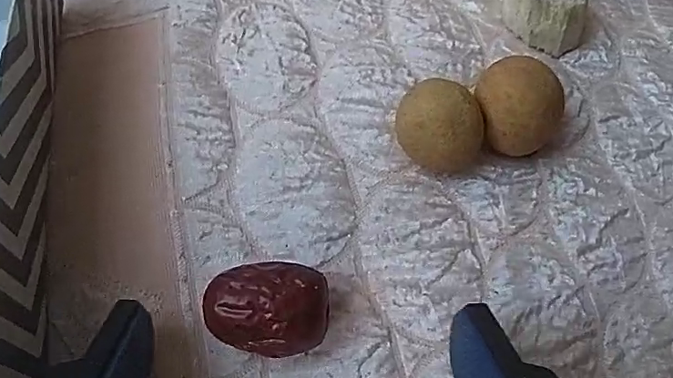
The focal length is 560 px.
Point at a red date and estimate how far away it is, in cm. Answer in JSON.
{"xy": [265, 309], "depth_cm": 11.5}
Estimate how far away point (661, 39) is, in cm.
17.8
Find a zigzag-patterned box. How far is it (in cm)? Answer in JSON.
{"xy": [15, 149], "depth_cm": 12.1}
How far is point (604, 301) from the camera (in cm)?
13.2
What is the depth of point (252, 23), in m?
0.174
